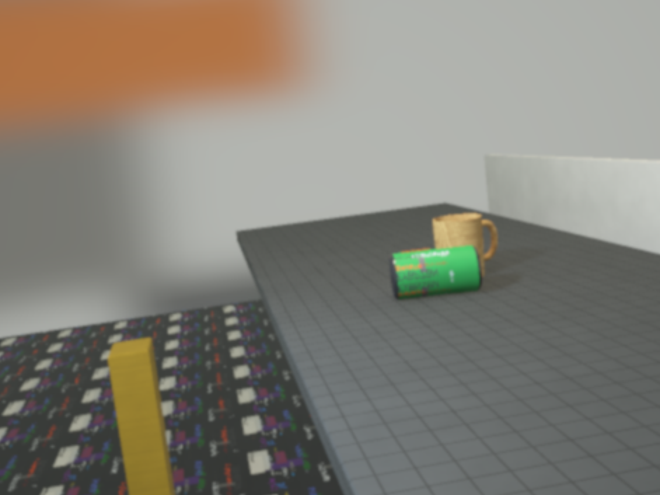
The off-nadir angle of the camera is 81°.
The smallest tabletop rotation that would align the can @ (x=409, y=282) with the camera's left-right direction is 1°.
